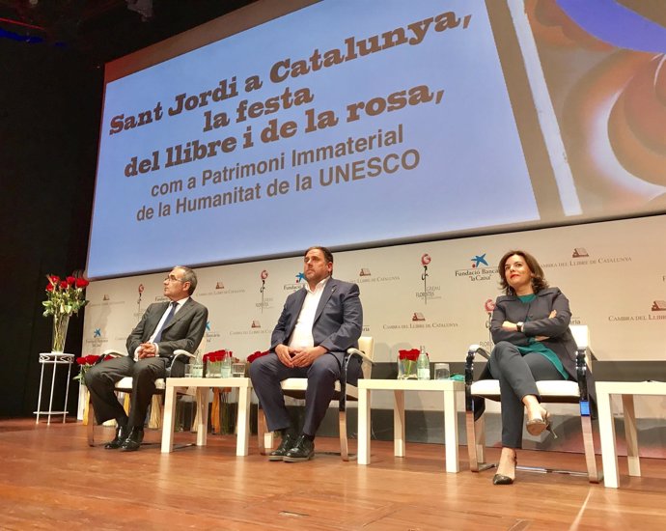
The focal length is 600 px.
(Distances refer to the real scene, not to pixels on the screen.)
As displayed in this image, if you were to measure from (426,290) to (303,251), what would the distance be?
106cm

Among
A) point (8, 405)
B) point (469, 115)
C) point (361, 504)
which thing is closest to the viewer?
point (361, 504)

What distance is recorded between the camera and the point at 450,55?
13.8 feet

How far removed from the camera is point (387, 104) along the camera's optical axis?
4.39m

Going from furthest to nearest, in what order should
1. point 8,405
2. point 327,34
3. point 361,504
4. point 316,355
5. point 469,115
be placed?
1. point 8,405
2. point 327,34
3. point 469,115
4. point 316,355
5. point 361,504

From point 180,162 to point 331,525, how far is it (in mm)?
4448

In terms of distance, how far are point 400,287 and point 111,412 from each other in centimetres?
203

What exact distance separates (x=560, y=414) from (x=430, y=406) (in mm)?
838

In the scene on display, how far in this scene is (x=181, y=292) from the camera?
13.1 feet

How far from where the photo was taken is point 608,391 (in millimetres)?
2467

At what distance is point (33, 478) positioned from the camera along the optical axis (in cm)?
228

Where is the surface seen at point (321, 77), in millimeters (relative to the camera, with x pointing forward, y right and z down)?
(4797, -89, -1497)

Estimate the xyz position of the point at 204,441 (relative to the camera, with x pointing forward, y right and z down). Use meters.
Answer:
(3.69, -0.79, 1.08)

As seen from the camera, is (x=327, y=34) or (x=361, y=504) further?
(x=327, y=34)

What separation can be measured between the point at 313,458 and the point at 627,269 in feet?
6.82

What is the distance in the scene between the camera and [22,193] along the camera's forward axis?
19.7 ft

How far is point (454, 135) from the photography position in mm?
4086

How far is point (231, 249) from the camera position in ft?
16.4

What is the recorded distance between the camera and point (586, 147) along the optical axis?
3.67m

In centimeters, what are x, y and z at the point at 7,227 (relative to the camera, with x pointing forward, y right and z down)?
(588, -319, -37)

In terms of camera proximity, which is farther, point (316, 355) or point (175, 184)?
point (175, 184)

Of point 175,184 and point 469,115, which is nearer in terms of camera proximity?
point 469,115

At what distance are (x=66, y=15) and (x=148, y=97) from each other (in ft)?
3.88
